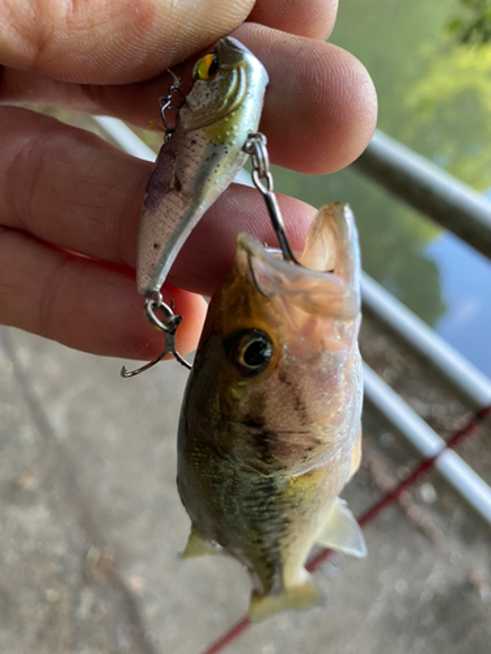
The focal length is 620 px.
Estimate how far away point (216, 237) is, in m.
0.107
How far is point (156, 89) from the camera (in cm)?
11.9
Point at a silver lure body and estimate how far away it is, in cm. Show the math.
Pixel: (199, 157)
Endpoints: (139, 291), (246, 50)
Apparent size = √((246 − 139)² + (291 − 50)²) = 264 px
True size ≈ 4.0 cm
Depth = focal length × true size / apparent size = 620 × 4.0 / 264 = 9.4 cm
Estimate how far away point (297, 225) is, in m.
0.107
